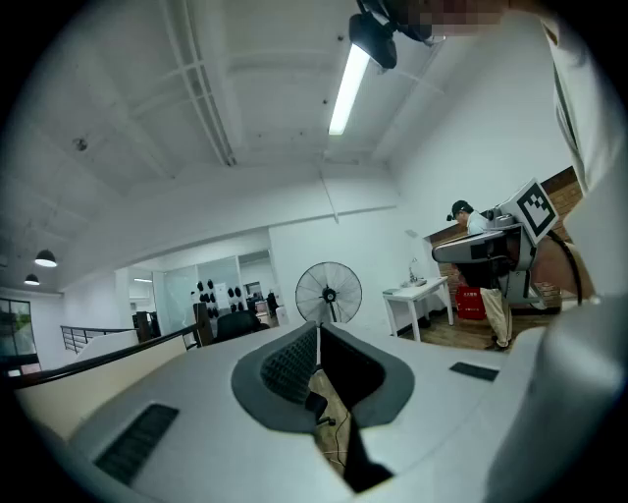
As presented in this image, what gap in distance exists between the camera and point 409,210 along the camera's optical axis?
243.9 cm

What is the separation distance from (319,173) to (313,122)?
32.29 inches

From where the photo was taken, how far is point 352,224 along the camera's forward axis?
2290 millimetres

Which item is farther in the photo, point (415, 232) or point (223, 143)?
point (415, 232)

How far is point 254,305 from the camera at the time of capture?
5.854 m

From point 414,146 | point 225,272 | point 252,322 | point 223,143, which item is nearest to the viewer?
point 252,322

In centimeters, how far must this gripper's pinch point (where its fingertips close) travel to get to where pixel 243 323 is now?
120.3

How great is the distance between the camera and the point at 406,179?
2306mm

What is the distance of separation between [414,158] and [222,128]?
9.719ft

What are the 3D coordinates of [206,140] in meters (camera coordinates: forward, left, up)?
(1.671, 1.714, 1.699)

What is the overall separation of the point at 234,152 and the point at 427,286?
11.290 feet

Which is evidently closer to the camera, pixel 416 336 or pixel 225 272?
pixel 416 336

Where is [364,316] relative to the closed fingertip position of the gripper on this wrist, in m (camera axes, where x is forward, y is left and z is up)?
(1.920, -0.697, -0.935)

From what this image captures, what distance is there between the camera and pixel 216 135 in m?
1.535

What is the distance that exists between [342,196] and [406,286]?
5.724 feet

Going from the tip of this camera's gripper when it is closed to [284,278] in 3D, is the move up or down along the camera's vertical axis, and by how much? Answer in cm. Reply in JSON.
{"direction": "down", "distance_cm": 33.4}

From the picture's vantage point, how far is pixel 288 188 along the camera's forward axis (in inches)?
86.78

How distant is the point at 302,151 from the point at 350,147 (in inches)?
32.80

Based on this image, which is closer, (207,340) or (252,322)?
(252,322)

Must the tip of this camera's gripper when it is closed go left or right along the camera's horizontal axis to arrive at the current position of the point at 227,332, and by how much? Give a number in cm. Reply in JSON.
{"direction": "left", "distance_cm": 66.2}

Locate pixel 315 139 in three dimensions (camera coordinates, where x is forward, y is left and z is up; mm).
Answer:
(2146, 24, 1845)

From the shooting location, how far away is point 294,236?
2110 millimetres

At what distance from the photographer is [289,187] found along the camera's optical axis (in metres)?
2.210

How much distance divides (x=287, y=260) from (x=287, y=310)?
686 millimetres

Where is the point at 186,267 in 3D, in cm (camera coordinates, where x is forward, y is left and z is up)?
(337.9, 366.2, -49.6)

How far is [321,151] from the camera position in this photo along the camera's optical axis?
7.362 feet

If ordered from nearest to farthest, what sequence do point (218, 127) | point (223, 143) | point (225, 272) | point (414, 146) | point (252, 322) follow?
point (252, 322) < point (218, 127) < point (223, 143) < point (414, 146) < point (225, 272)
